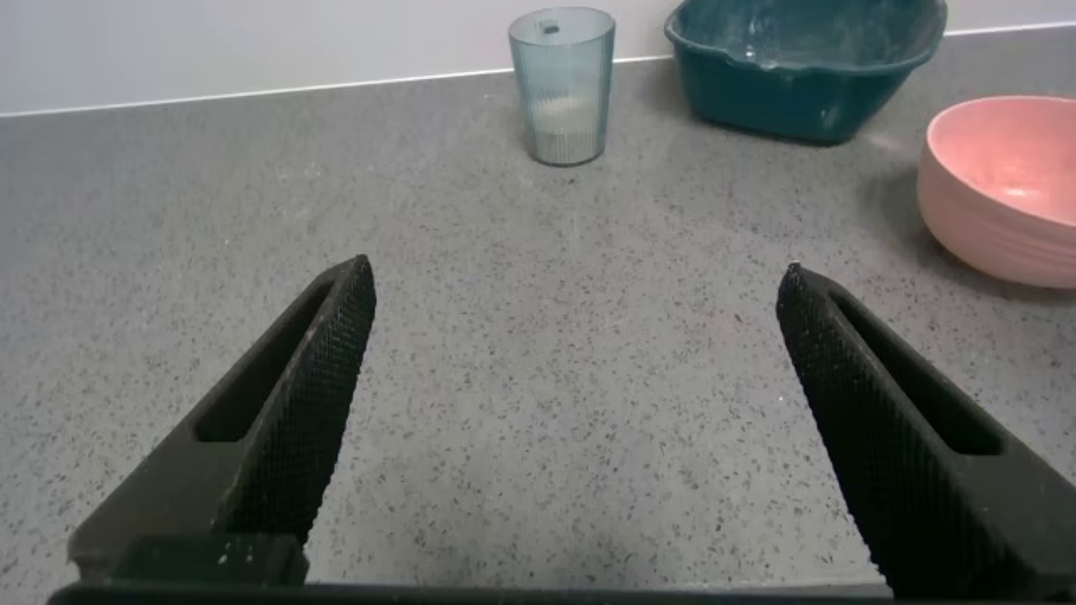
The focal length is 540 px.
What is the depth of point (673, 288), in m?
0.36
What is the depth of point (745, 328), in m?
0.33
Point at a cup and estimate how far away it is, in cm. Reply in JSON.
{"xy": [564, 83], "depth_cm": 41.5}
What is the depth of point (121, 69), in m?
0.64
